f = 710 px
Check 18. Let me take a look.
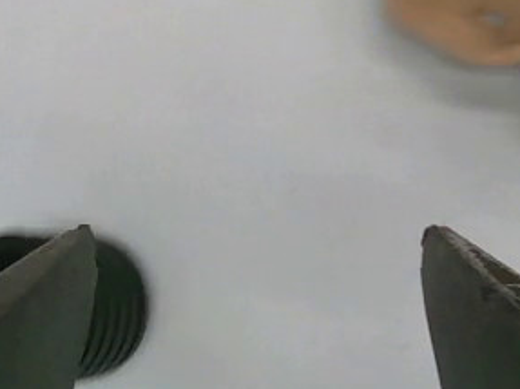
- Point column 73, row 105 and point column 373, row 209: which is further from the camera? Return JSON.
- {"answer": "point column 73, row 105"}
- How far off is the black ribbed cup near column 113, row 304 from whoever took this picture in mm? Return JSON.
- {"answer_mm": 414}
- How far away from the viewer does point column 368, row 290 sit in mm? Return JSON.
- {"answer_mm": 400}
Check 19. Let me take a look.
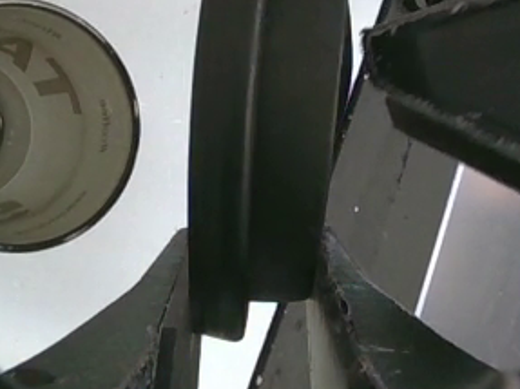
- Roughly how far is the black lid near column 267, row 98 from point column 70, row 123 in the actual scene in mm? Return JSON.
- {"answer_mm": 213}
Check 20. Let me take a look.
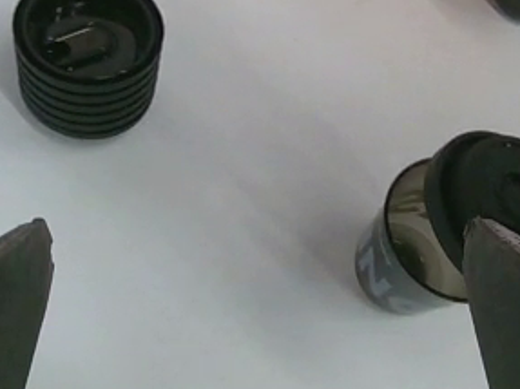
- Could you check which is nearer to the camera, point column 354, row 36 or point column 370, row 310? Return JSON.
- {"answer": "point column 370, row 310"}
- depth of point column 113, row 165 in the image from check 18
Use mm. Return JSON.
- {"answer_mm": 467}
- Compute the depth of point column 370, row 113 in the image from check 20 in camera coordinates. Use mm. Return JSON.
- {"answer_mm": 536}
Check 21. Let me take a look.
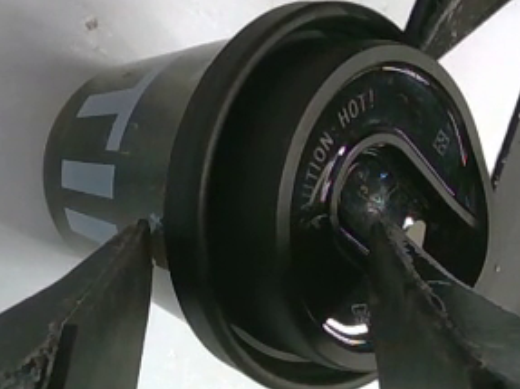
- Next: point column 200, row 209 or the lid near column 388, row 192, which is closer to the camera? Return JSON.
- {"answer": "point column 200, row 209"}
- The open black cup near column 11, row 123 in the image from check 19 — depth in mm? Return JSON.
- {"answer_mm": 326}
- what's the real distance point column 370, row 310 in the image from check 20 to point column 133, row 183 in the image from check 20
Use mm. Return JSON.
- {"answer_mm": 179}
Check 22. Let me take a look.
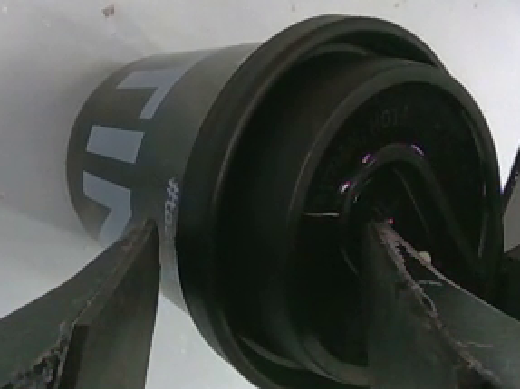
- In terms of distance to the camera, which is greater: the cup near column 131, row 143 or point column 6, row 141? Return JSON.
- {"answer": "point column 6, row 141"}
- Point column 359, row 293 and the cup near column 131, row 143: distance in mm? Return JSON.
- {"answer_mm": 63}
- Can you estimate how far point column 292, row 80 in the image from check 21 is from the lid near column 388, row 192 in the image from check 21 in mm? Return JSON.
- {"answer_mm": 35}
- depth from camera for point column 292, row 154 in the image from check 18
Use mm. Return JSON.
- {"answer_mm": 419}
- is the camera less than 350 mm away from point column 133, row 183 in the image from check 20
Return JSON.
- {"answer": false}
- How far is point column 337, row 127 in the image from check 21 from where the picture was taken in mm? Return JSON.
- {"answer_mm": 139}
